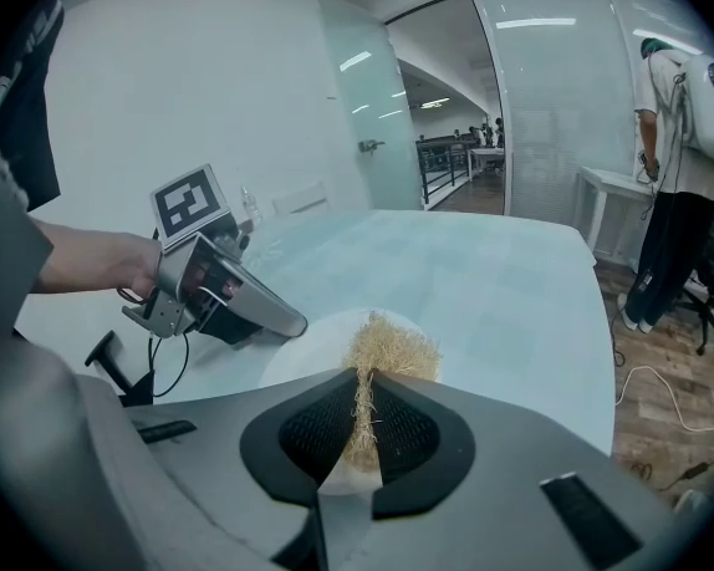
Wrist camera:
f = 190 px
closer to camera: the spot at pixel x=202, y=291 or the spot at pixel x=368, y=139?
the spot at pixel x=202, y=291
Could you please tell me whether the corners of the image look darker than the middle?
Yes, the corners are noticeably darker than the middle of the image.
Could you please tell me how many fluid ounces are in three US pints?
Three US pints equal 48 US fluid ounces.
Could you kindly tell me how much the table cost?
I can't tell its price from a photo.
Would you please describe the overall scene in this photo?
A gripper's dark jaws are holding a bundle of pale, straw-like fibers over a light-colored table, while a person's hand on the left holds another device with a black-and-white square marker. Behind the table are white walls and an open doorway leading to another area. Another person stands on the wooden-look floor at the right.
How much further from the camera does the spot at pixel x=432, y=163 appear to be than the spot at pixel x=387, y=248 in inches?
112.5 inches
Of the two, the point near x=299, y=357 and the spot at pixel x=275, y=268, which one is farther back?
the spot at pixel x=275, y=268
